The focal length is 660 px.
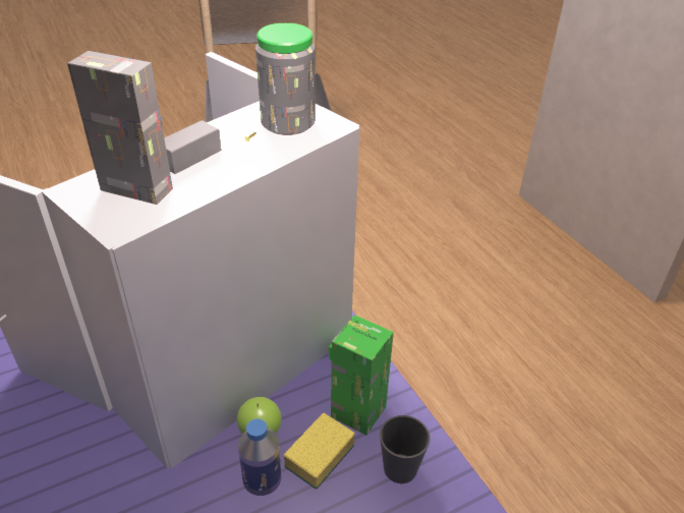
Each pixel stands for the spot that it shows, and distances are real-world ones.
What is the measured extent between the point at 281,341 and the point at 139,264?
371mm

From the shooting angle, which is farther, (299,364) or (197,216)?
(299,364)

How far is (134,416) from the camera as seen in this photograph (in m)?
1.063

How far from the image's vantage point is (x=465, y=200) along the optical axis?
2730 millimetres

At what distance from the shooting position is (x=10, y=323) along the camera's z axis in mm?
1110

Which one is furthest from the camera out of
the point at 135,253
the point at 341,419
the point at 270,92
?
the point at 341,419

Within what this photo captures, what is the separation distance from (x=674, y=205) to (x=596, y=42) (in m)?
0.585

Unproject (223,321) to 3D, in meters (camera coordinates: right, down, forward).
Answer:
(-0.177, 0.096, 0.984)

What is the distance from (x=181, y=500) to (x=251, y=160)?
1.762 feet

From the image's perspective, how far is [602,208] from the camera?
236.2 centimetres

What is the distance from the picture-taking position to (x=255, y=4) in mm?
2361

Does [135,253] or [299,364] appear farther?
[299,364]

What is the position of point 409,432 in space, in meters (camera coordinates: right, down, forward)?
(0.108, 0.281, 1.060)

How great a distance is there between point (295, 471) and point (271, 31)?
2.204ft

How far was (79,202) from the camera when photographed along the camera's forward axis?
84.3cm

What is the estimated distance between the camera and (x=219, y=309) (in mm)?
964

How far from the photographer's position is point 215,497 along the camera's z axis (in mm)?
1031
